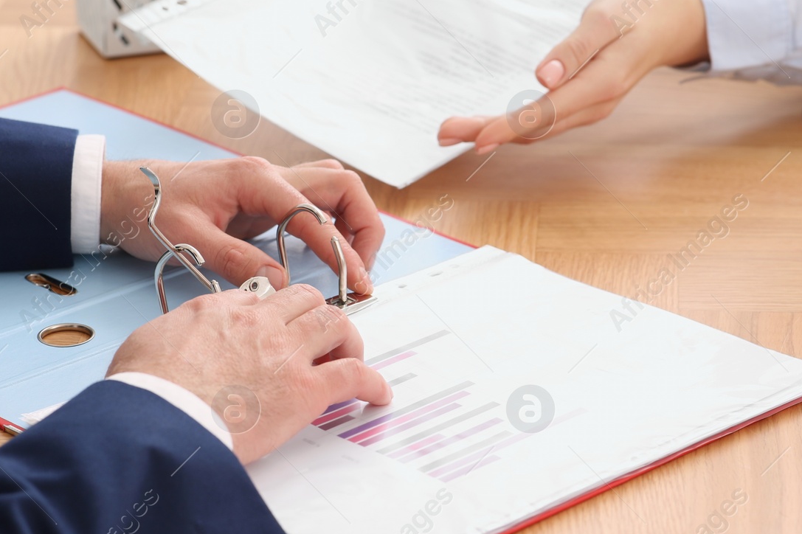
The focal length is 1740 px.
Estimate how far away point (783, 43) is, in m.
1.47
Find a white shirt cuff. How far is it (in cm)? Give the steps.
Position in the image: (177, 401)
Endpoints: (122, 372), (232, 437)
Span in pixels = sqrt((232 - 122)**2 + (437 - 372)**2) = 128 px
Real span ~ 7.2 cm
Depth = focal length * real span / span in pixels = 1740 * 7.2 / 128 = 97.9 cm
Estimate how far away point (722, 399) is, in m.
1.06
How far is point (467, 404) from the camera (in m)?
1.05
